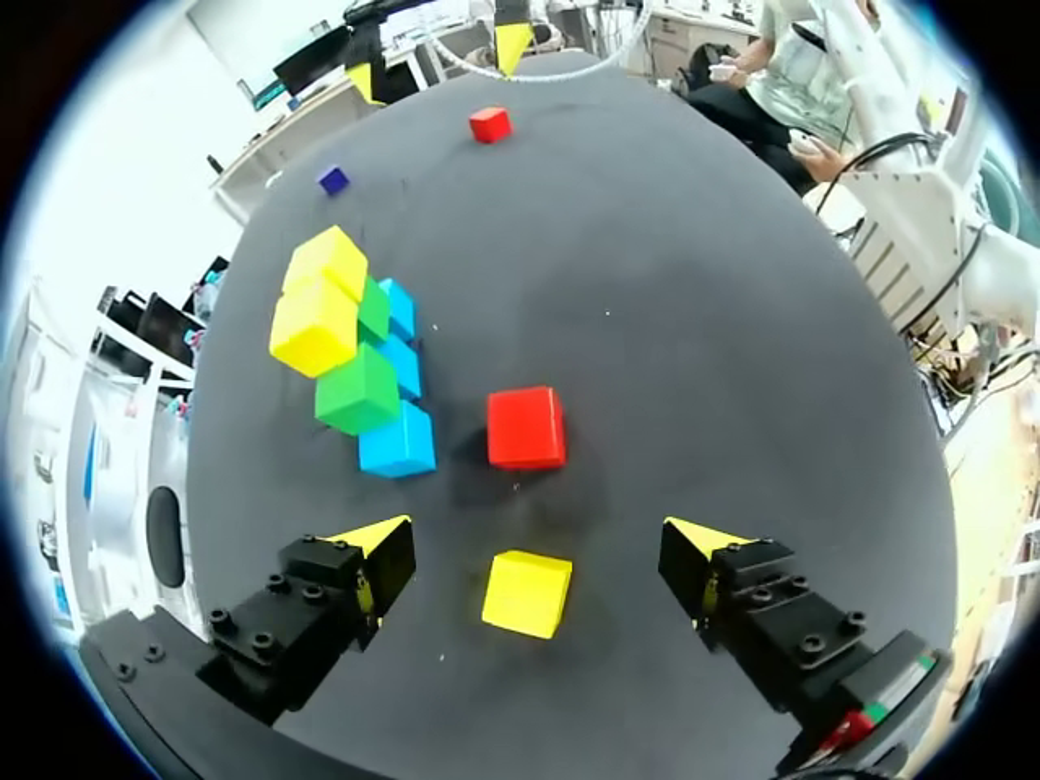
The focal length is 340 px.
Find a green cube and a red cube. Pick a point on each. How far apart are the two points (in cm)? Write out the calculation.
Green cube: at (355, 397), depth ~ 13.1 cm
Red cube: at (525, 418), depth ~ 14.6 cm
Gap across the image ~ 7.3 cm
Depth gap = 14.6 - 13.1 = 1.5 cm
Total distance = sqrt(gap across the image**2 + depth gap**2) = sqrt(7.3**2 + 1.5**2) = 7.5 cm
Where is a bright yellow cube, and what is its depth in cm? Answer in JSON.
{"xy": [330, 255], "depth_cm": 12.6}
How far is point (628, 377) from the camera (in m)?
0.17
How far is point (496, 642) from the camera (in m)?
0.14
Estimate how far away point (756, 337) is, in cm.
16.5
